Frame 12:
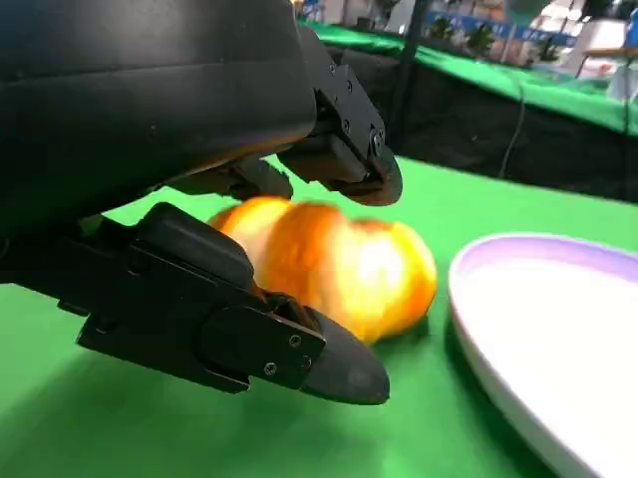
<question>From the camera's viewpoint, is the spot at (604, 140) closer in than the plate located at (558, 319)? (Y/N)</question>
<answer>N</answer>
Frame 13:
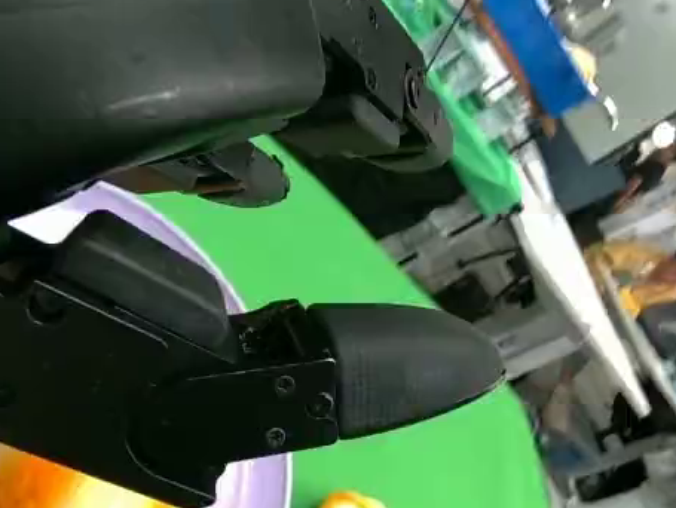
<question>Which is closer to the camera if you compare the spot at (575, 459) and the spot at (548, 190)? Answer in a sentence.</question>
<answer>I'd say the spot at (548, 190).</answer>
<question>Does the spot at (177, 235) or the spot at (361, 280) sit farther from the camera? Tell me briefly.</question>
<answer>Probably the spot at (361, 280).</answer>
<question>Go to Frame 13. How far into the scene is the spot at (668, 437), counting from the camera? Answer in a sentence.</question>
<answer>I'd say 2.564 m.</answer>
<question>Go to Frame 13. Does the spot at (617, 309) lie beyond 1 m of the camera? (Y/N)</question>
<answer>Y</answer>
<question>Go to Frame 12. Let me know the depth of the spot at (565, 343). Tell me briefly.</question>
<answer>Looks like 0.184 m.</answer>
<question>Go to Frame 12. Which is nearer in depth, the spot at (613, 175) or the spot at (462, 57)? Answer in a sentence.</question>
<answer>The spot at (613, 175) is nearer the lens.</answer>
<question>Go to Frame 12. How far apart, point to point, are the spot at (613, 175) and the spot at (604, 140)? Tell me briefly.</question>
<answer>approx 0.072 m</answer>
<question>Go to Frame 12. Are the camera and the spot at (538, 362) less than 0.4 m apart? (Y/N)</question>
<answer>Y</answer>
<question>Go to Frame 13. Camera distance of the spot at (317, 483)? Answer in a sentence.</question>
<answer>It's roughly 0.324 m from the lens.</answer>
